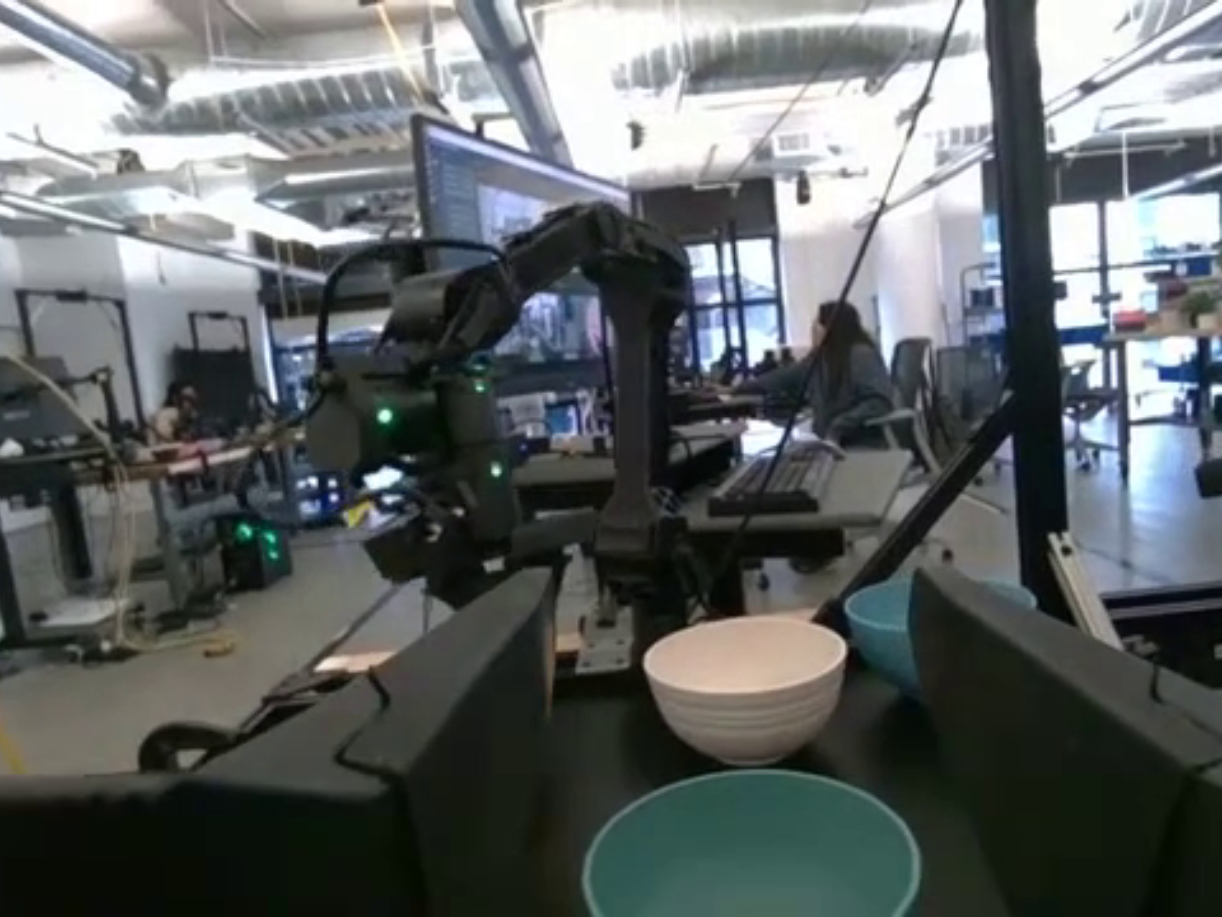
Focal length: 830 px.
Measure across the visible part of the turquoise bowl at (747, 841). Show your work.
Physical size ≈ 14.9 cm
Edge pixels: (594, 843), (912, 843)
Size in pixels = 912 - 594 = 318 px
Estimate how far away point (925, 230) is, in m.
4.97
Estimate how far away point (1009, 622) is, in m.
0.09
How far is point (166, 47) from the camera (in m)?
4.10
